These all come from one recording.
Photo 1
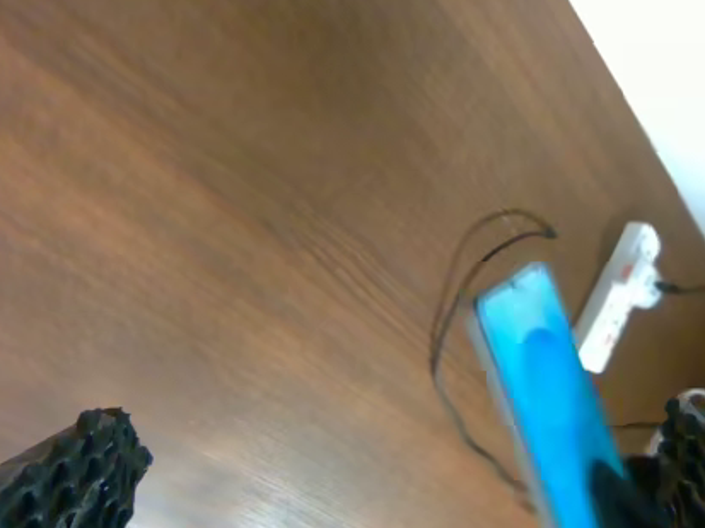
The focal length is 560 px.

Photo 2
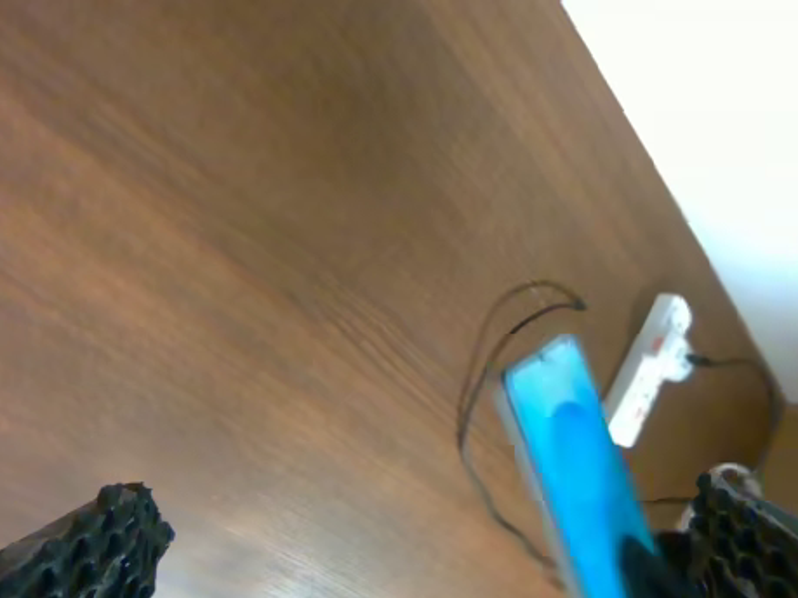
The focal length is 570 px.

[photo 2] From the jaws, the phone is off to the right as seen in the photo.
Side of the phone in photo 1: right.
